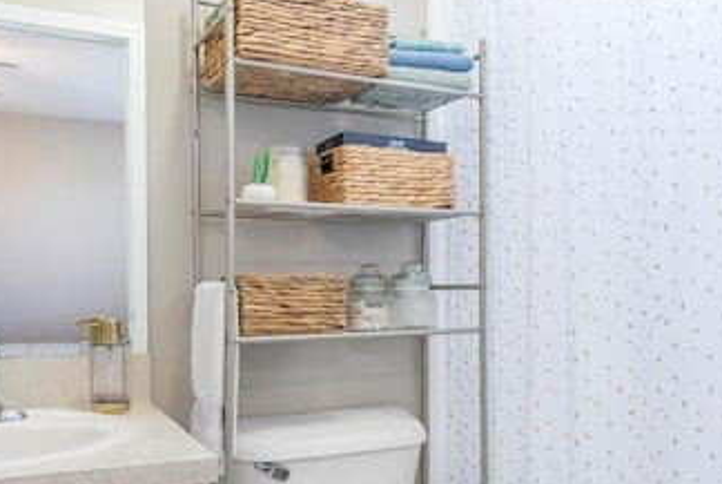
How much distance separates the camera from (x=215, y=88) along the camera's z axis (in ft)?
5.11

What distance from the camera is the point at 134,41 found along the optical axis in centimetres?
154

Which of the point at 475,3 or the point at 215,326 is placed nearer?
the point at 215,326

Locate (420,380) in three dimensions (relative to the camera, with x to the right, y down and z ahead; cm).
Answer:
(16, 38, 186)

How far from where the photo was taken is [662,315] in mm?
1231

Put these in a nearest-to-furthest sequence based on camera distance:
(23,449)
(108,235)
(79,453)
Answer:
(79,453)
(23,449)
(108,235)

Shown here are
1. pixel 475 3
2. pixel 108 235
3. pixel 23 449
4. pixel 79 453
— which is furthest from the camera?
pixel 475 3

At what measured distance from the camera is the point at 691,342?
1.18 meters

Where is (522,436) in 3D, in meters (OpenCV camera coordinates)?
(0.38, 0.45, 1.57)

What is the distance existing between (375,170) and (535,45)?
1.48ft

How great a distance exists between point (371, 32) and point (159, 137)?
54cm

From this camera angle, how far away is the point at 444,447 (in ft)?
6.02

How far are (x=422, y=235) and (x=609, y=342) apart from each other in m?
0.67

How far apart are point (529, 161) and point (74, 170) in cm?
101

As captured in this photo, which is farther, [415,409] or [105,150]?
[415,409]

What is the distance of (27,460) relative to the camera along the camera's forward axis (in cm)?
98

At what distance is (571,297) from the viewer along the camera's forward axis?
1.40 m

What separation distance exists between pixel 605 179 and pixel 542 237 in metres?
0.20

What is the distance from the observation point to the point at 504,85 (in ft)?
5.45

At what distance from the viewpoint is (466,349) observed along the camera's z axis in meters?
1.78

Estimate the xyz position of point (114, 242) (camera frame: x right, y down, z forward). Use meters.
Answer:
(-0.56, 0.00, 1.51)

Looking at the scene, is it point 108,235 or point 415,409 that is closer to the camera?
point 108,235

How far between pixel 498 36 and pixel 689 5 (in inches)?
21.6
